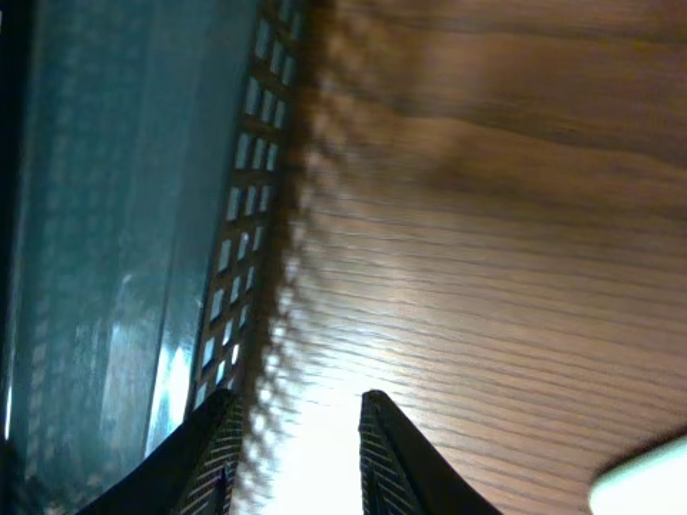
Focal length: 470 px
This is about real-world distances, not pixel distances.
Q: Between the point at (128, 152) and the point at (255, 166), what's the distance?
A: 5.6 cm
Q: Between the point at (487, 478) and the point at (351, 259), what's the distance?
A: 8.9 cm
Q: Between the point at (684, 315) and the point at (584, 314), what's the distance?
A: 2.7 cm
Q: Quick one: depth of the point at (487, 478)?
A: 16.5 cm
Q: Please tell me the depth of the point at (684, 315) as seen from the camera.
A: 14.8 cm
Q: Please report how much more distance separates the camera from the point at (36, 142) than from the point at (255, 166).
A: 2.4 cm
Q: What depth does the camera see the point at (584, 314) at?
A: 15.2 cm
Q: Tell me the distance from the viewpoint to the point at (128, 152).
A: 16.3 cm
